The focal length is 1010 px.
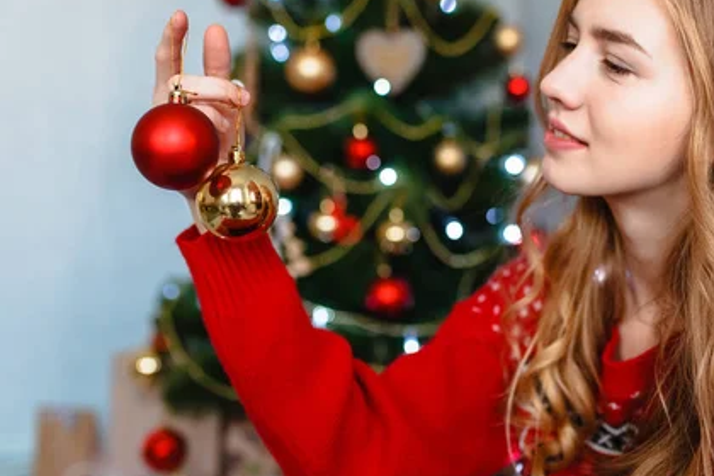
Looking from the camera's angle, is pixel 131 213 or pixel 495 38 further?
pixel 131 213

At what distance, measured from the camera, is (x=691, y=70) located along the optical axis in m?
0.99

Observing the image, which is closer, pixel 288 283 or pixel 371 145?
pixel 288 283

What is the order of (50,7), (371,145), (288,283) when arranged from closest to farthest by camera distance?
(288,283) → (371,145) → (50,7)

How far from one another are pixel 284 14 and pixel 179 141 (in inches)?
48.0

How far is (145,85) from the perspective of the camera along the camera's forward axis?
9.02 ft

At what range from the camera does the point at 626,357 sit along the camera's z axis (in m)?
1.19

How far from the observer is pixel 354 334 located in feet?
6.39

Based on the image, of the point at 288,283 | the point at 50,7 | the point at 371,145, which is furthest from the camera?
the point at 50,7

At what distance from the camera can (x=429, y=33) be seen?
207 cm

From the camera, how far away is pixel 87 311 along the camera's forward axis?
2.78 meters

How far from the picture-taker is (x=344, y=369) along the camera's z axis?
1.15 metres

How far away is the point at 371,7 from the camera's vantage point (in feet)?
6.69

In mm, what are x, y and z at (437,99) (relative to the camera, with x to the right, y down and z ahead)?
(171, -293, 2145)

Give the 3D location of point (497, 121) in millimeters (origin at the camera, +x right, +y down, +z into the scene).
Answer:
(293, -243, 2109)

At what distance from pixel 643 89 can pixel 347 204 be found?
1.06 m

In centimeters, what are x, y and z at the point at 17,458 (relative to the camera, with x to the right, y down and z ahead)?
(-91, 59, 274)

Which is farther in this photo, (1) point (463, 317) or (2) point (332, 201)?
(2) point (332, 201)

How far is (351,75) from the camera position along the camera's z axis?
6.71ft

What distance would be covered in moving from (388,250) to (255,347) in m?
0.92

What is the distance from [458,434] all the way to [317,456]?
0.21 meters

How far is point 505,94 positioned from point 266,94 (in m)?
0.49

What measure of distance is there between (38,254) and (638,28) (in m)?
2.07
